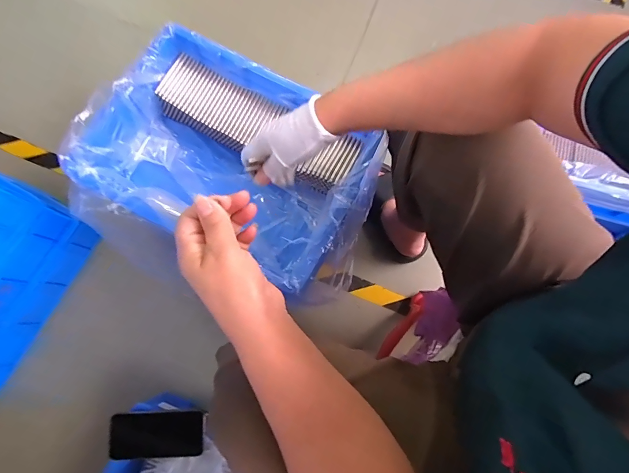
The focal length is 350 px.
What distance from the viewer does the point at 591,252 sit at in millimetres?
402

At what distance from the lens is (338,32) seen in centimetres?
134.7

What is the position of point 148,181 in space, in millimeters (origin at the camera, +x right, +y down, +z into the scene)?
(-293, -97, 614)

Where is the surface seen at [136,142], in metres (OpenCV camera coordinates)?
(-0.314, -0.165, 0.611)

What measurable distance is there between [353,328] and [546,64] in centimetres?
59.2

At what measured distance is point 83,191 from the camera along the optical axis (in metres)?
0.522

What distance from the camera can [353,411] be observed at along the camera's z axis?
0.289 metres

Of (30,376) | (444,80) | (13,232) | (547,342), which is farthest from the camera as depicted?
(30,376)

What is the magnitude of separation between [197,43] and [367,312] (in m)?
0.618

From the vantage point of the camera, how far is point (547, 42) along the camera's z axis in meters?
0.287

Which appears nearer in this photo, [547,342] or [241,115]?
[547,342]

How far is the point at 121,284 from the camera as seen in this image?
3.305 feet

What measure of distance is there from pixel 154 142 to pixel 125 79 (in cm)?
13.4

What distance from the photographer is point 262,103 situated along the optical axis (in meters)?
0.605

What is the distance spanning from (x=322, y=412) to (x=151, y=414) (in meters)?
0.492

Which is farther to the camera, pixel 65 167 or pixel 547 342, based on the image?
pixel 65 167

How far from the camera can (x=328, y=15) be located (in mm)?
1304

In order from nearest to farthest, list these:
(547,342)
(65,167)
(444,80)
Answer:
(547,342), (444,80), (65,167)

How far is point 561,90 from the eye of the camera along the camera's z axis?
0.303 m

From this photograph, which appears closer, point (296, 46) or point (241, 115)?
point (241, 115)

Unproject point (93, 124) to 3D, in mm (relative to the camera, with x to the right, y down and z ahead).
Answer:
(-339, -172, 533)

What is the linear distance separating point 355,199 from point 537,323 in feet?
1.024

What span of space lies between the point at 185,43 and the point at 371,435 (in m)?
0.643
